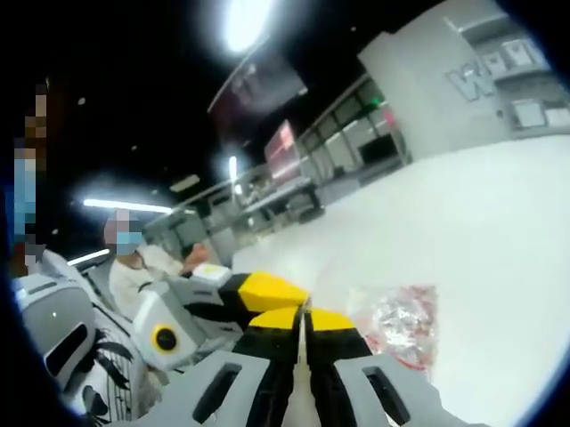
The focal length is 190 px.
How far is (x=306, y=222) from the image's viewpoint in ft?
2.164

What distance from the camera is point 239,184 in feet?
15.708

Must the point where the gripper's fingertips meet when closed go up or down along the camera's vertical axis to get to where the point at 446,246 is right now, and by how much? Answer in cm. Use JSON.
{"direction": "up", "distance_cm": 2.5}

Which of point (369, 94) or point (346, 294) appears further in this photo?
point (369, 94)

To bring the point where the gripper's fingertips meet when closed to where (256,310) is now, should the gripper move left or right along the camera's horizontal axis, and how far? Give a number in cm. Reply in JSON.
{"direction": "left", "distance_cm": 3.9}

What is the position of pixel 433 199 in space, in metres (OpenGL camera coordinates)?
(0.289, 0.047, -0.325)

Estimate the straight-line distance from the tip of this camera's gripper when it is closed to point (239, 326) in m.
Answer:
0.064

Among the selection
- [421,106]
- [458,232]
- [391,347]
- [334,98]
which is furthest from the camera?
[334,98]

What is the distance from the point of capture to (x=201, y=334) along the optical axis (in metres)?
0.135

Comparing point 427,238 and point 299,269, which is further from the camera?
point 299,269

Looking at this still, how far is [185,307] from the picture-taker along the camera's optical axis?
127 millimetres

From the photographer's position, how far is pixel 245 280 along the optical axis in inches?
4.87

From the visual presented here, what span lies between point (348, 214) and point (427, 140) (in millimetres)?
2651

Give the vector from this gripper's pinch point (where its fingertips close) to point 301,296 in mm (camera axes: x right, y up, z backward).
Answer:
(-9, 7, 13)

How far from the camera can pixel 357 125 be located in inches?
140.61

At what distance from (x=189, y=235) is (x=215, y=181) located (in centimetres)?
162.5

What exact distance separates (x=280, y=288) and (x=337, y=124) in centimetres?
466.6

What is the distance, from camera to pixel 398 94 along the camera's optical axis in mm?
2108

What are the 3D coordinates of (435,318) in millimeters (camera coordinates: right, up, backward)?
(107, -75, -102)

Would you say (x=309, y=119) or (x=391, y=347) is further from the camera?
(x=309, y=119)

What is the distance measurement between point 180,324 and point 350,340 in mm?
133

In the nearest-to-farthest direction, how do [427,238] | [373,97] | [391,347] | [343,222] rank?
[391,347] < [427,238] < [343,222] < [373,97]

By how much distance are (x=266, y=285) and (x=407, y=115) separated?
314.7cm

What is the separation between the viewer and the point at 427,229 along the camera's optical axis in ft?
0.780

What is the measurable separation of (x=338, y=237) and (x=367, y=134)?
12.663 feet

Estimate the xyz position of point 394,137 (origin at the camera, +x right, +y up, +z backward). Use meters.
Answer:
(1.585, 1.371, -2.557)

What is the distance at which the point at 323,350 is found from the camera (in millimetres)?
67
